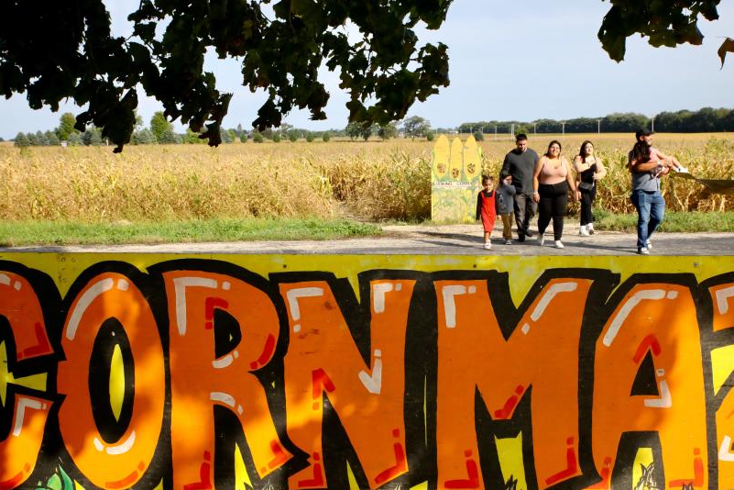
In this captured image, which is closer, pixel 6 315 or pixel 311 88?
pixel 6 315

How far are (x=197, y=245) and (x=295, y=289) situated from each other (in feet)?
37.2

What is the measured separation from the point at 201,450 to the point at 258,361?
0.50 metres

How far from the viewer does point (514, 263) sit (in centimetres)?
385

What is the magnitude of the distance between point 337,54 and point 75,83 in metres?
1.88

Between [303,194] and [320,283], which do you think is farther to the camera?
[303,194]

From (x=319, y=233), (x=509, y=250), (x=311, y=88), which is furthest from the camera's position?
(x=319, y=233)

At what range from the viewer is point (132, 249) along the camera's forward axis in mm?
14831

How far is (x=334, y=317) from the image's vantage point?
386 cm

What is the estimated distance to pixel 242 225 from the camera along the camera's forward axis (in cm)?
1662

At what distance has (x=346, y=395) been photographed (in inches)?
151

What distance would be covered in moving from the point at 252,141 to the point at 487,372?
63.4 meters

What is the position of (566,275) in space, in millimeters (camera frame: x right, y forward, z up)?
(936, 3829, -144)

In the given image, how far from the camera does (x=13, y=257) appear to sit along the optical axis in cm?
405

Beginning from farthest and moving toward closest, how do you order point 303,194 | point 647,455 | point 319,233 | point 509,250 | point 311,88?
point 303,194 → point 319,233 → point 509,250 → point 311,88 → point 647,455

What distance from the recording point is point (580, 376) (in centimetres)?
379

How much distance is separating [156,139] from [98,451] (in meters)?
59.8

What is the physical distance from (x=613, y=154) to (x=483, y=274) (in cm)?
1694

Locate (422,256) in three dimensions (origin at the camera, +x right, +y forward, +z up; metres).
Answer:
(0.26, 3.88, -0.05)

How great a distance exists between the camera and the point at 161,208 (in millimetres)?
18874

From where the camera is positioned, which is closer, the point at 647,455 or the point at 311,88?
the point at 647,455

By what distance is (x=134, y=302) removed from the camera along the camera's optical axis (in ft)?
13.0

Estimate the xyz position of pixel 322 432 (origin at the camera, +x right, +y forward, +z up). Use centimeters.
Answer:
(-21, 385, -88)
